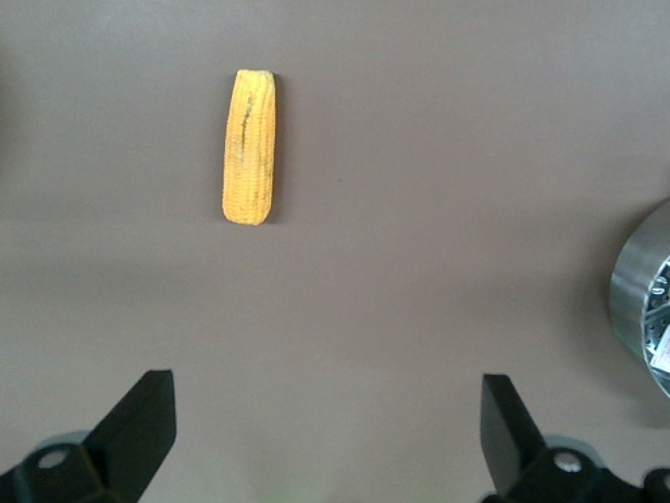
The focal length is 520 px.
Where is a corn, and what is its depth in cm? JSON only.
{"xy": [248, 154], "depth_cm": 50.8}
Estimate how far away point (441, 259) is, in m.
0.58
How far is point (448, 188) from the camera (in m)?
0.56
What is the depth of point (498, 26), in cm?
52.4
